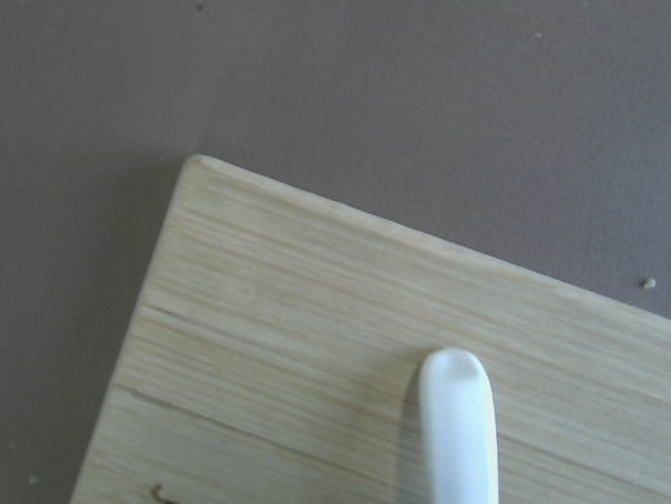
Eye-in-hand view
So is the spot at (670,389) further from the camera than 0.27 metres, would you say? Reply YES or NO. NO
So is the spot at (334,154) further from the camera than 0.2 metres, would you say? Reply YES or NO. NO
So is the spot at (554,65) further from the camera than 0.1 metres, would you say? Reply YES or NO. YES
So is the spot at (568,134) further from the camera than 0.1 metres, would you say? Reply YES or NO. YES
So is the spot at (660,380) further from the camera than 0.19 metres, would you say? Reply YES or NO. NO
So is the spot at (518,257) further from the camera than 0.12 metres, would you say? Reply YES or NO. YES
